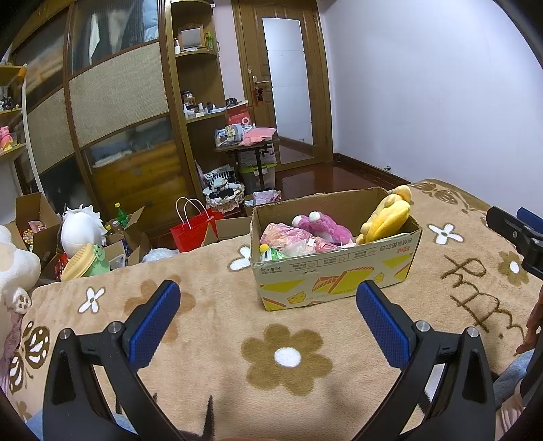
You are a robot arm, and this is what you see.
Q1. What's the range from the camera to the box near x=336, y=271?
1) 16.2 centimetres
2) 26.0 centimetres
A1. 2) 26.0 centimetres

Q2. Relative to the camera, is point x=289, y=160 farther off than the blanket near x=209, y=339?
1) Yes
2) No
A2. 1) Yes

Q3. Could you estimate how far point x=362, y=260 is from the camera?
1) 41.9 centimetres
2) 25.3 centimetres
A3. 2) 25.3 centimetres

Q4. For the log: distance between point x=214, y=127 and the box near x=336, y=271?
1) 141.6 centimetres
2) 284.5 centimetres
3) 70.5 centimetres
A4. 1) 141.6 centimetres

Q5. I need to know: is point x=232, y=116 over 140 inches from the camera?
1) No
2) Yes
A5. 1) No

